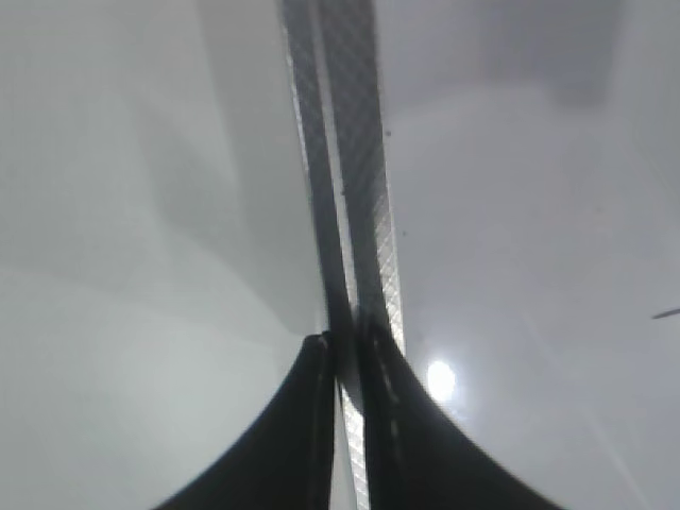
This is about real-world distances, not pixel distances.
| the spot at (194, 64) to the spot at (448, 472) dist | 8.2 cm. |
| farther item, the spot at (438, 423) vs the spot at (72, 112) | The spot at (72, 112). |
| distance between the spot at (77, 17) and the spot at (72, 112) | 1.8 cm. |
